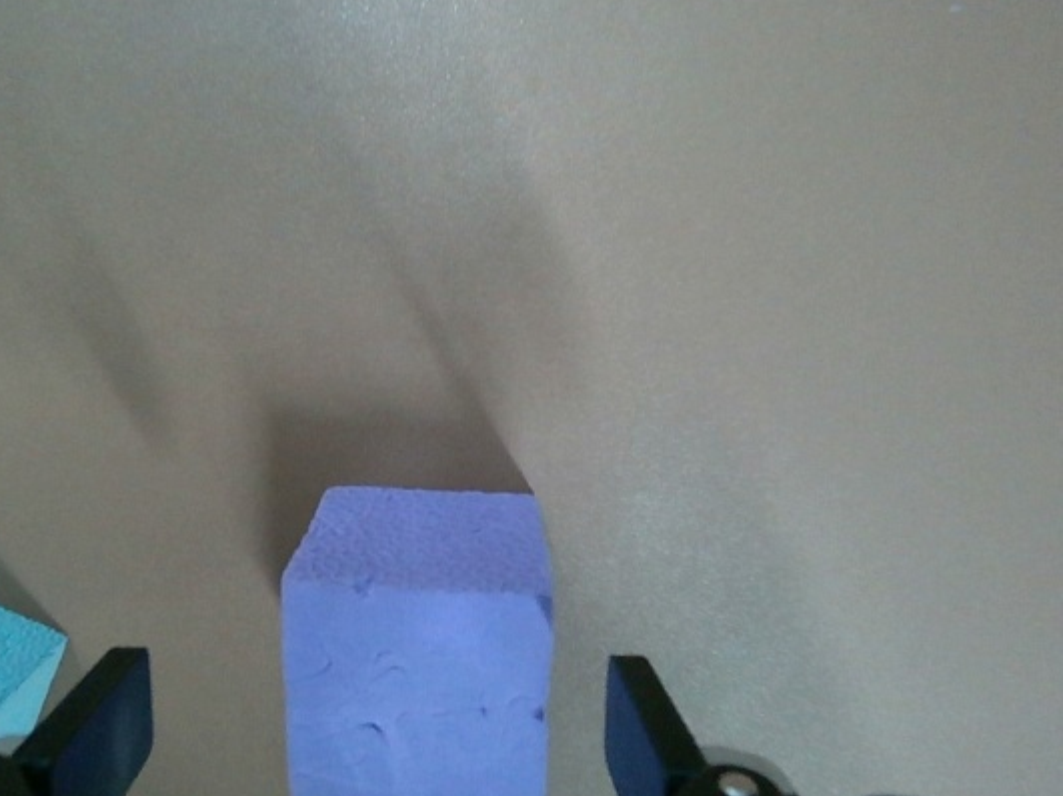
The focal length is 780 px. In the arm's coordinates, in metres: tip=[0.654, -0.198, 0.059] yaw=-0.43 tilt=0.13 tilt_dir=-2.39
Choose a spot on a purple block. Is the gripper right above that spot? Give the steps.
Purple block: at (415, 593)
Spot straight below the gripper: (382, 680)
Offset right in the image ≈ 0.007 m
Offset up in the image ≈ 0.022 m
Image right, in the arm's axes = (cos(yaw), sin(yaw)) = (cos(-0.43), sin(-0.43)) = (0.909, -0.417)
Image up, in the arm's axes = (-sin(yaw), cos(yaw)) = (0.417, 0.909)
Move = offset right · image right + offset up · image up = 0.007 · (0.909, -0.417) + 0.022 · (0.417, 0.909) = (0.016, 0.017) m
New position = tip + move = (0.654, -0.198) + (0.016, 0.017) = (0.670, -0.181) m
Length of the move = √(0.016² + 0.017²) = 0.023 m
Lined up (within 0.02 m)? 0.023 ≥ 0.02, so no
